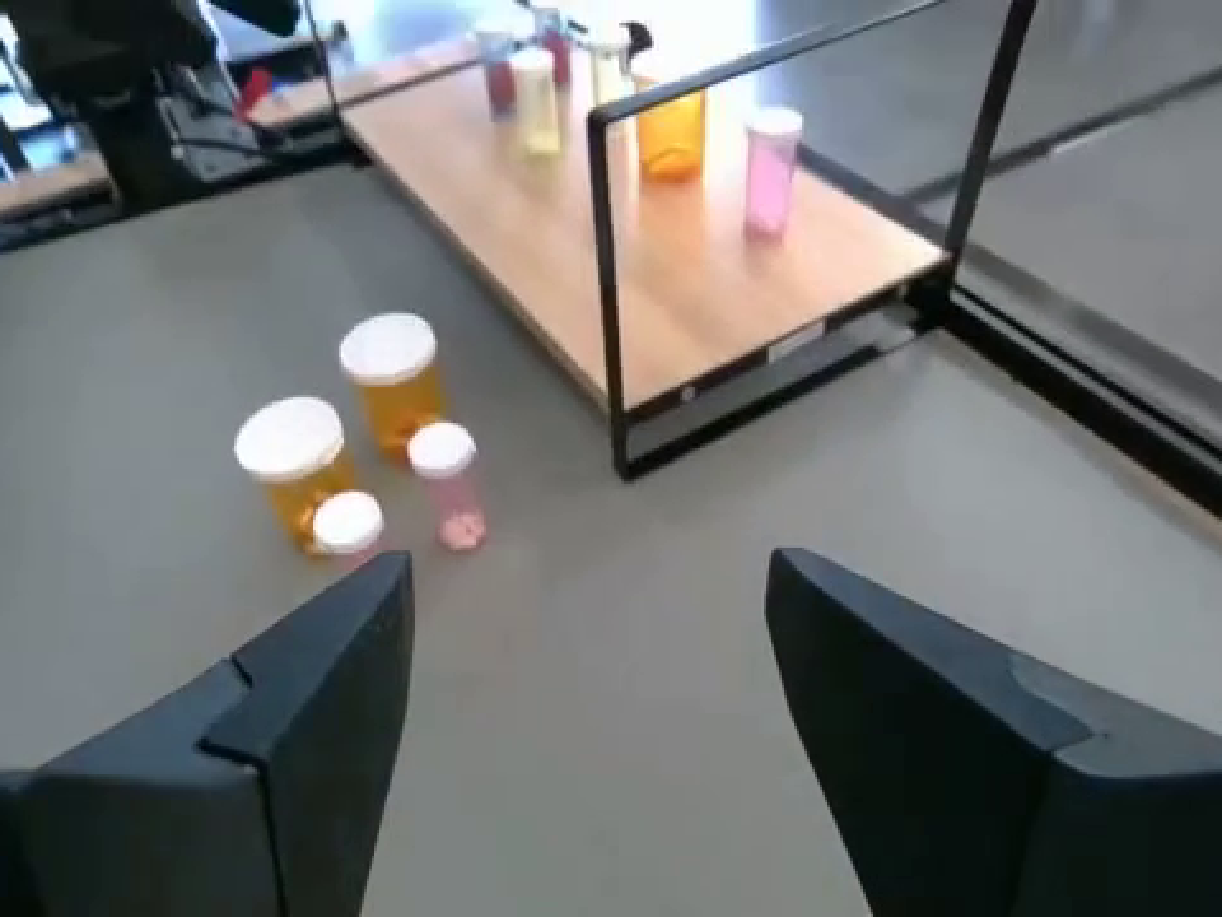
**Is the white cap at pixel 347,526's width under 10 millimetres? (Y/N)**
N

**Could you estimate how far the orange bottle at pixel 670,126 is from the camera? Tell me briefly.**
477 millimetres.

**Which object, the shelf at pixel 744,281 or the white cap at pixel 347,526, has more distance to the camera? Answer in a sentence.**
The shelf is deeper.

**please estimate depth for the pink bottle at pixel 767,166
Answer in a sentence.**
It's 417 millimetres away.

